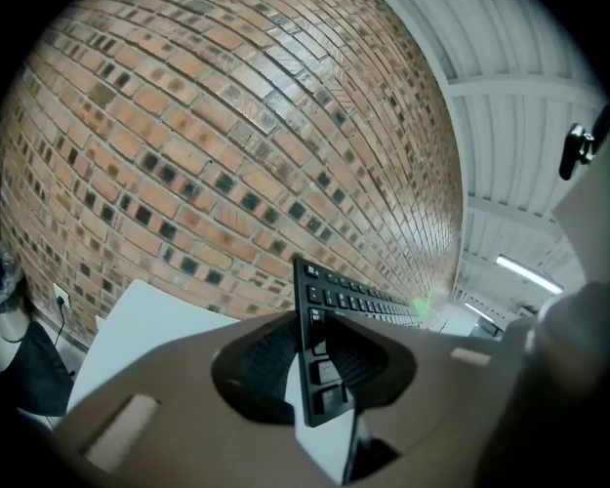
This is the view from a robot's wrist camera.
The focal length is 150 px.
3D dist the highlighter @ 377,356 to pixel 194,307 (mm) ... Can't see any highlighter.
